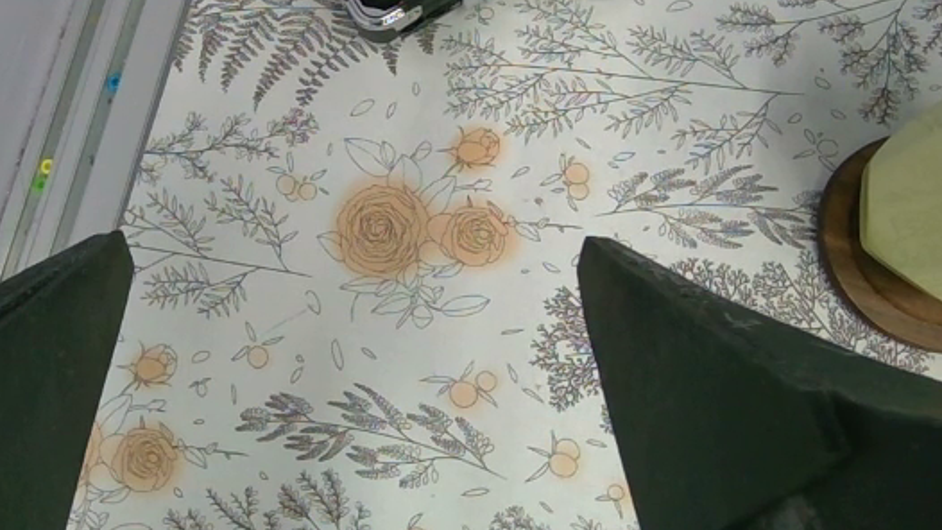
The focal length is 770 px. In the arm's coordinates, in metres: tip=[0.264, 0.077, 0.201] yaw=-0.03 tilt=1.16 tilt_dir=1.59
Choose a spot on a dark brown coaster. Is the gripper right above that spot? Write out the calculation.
Dark brown coaster: at (935, 326)
Where the gripper would land: (408, 324)
Gap right in the image ≈ 0.208 m
Gap up in the image ≈ -0.004 m
Image right, in the arm's axes = (cos(yaw), sin(yaw)) = (cos(-0.03), sin(-0.03)) = (1.000, -0.030)
Image up, in the arm's axes = (-sin(yaw), cos(yaw)) = (0.030, 1.000)
Move = gap right · image right + gap up · image up = 0.208 · (1.000, -0.030) + (-0.004) · (0.030, 1.000) = (0.208, -0.010) m
New position = tip + move = (0.264, 0.077) + (0.208, -0.010) = (0.472, 0.067) m
Length of the move = √(0.208² + (-0.010)²) = 0.208 m
Lined up (within 0.02 m)? 0.208 ≥ 0.02, so no
